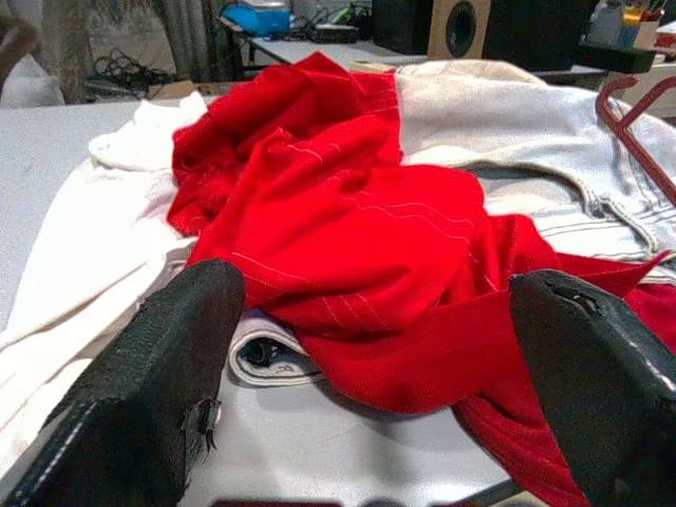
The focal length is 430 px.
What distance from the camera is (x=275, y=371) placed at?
0.616 feet

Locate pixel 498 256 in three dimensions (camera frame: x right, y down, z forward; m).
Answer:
(0.074, 0.000, 0.200)

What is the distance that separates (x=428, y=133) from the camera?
0.991 ft

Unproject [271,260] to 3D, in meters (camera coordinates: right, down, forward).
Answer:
(-0.027, 0.002, 0.168)

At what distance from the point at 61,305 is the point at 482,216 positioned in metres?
0.223

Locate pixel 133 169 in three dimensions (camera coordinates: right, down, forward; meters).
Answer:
(-0.173, -0.072, 0.354)

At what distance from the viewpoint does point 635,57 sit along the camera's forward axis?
87.6 cm

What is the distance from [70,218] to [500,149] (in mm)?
308

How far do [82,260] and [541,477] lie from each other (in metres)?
0.263

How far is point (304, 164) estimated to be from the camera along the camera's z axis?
7.69 inches

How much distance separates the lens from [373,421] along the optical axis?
187mm

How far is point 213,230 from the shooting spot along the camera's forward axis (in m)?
0.184

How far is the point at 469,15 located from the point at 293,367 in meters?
0.897

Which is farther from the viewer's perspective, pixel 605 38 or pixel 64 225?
pixel 605 38

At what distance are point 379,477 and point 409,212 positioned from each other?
0.373 feet

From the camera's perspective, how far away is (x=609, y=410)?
0.217 feet

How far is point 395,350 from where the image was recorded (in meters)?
0.165

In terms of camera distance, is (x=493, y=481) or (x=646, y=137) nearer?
(x=493, y=481)

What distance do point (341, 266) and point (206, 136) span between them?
0.509ft

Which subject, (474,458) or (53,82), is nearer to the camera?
(474,458)

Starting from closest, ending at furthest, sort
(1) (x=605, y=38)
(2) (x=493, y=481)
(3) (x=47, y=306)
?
(2) (x=493, y=481), (3) (x=47, y=306), (1) (x=605, y=38)

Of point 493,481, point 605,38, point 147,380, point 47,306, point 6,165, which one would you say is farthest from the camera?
point 605,38

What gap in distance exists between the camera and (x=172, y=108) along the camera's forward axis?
0.497 m
